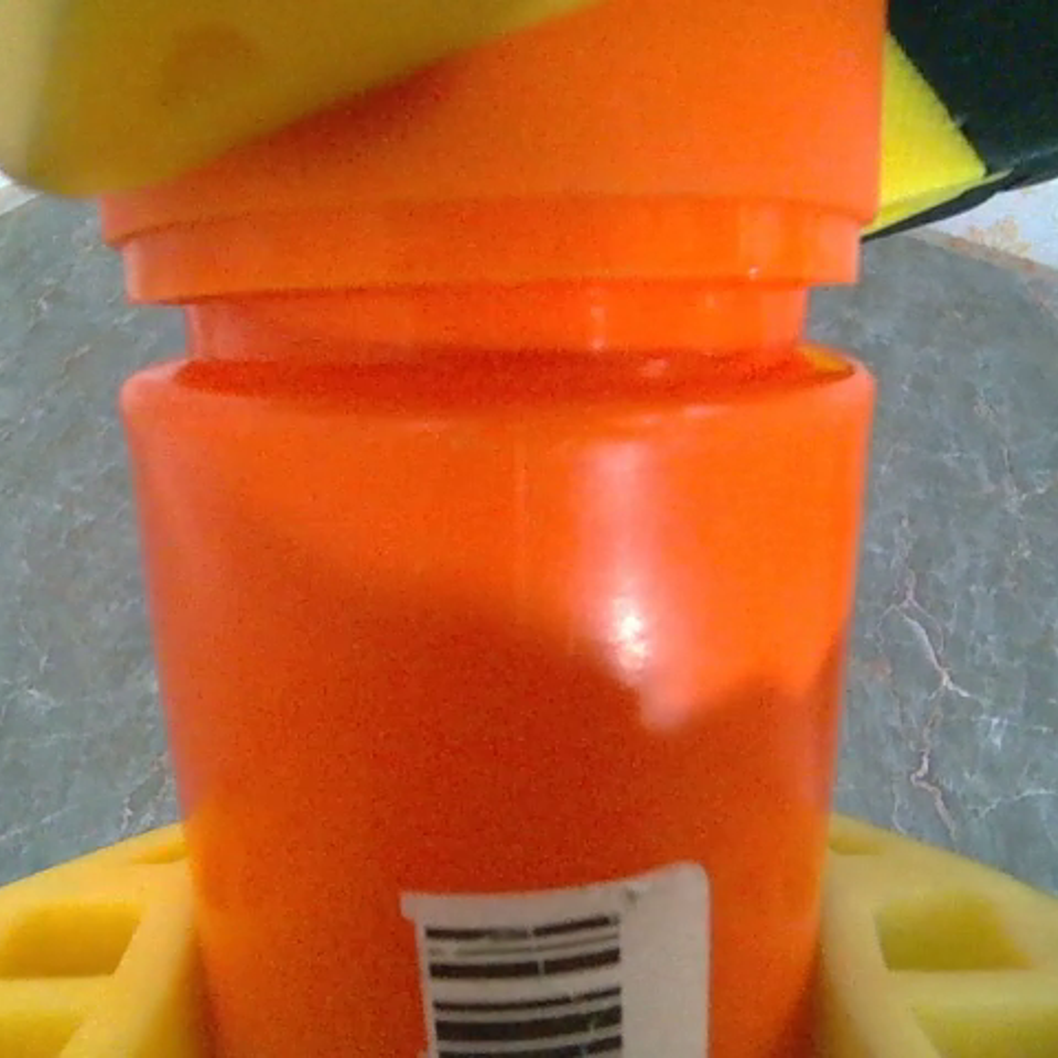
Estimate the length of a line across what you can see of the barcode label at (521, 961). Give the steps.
True size ≈ 1.8 cm
Endpoints: (419, 961), (708, 961)
Size in the image = 708 - 419 = 289 px
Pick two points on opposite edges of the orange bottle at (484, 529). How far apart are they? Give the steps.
True size ≈ 4.6 cm
Endpoints: (144, 529), (856, 529)
Size in the image = 856 - 144 = 712 px
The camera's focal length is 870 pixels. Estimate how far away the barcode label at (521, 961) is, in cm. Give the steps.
Depth = focal length · true size / size in the image = 870 · 1.8 / 289 = 5.4 cm
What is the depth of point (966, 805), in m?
0.31
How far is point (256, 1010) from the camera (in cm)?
5.9
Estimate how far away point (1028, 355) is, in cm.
48.7
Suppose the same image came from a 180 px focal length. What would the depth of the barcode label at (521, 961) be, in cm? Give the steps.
Depth = focal length · true size / size in the image = 180 · 1.8 / 289 = 1.1 cm
